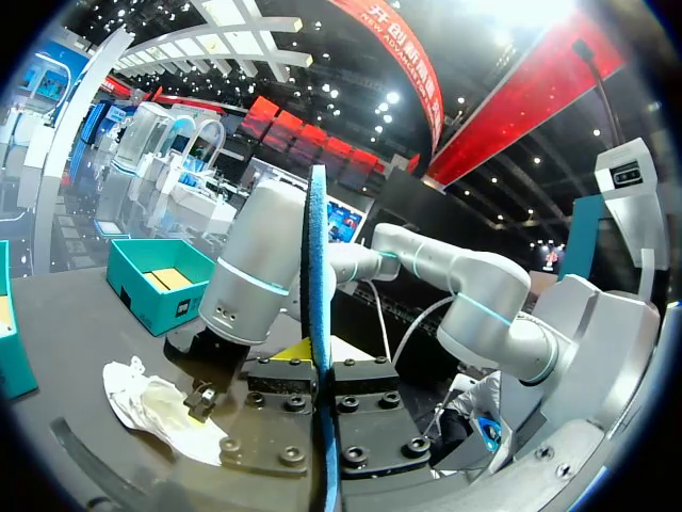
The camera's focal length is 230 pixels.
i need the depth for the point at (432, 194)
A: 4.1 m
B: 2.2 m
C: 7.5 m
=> B
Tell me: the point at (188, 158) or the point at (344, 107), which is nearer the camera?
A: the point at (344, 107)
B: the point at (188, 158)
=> B
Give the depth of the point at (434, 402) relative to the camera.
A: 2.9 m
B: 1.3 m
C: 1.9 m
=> C
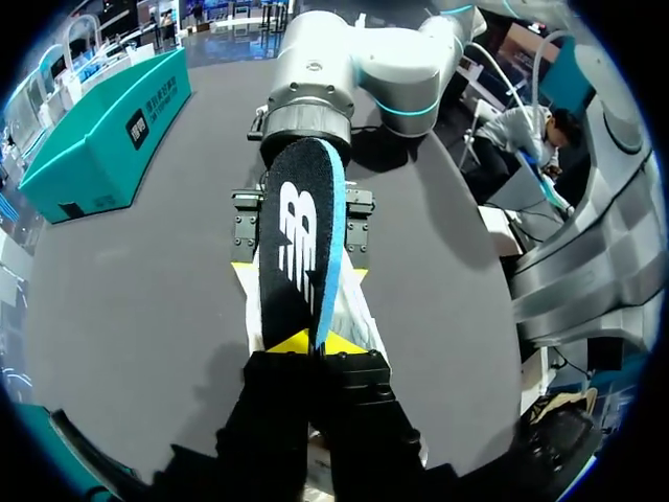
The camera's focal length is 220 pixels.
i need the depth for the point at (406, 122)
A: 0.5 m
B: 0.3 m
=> B
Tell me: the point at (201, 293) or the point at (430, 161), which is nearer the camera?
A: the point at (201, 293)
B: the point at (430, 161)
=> A
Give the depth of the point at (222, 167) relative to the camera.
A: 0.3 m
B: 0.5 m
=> A
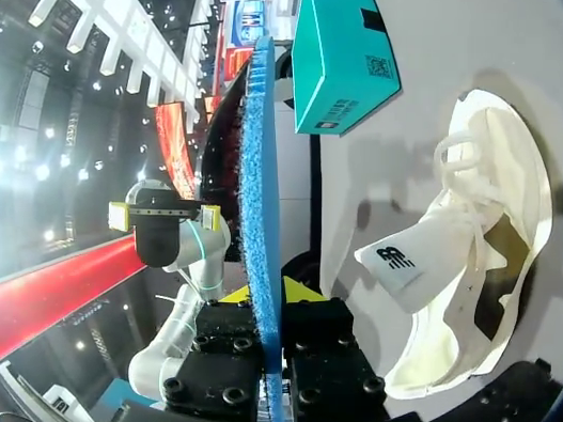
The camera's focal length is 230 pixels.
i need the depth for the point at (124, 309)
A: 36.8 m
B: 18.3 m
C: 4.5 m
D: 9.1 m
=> C
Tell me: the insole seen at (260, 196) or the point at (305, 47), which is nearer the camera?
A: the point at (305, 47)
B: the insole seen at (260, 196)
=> B
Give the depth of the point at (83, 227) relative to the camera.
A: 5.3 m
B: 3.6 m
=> B
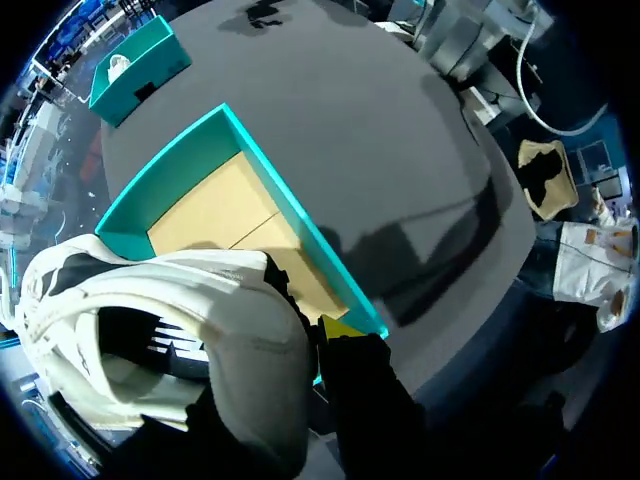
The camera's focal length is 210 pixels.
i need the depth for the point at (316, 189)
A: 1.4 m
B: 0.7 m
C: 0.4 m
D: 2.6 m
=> C
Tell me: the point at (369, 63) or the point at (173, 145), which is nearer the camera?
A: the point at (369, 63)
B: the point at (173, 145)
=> B
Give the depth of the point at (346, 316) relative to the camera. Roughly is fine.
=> 0.3 m
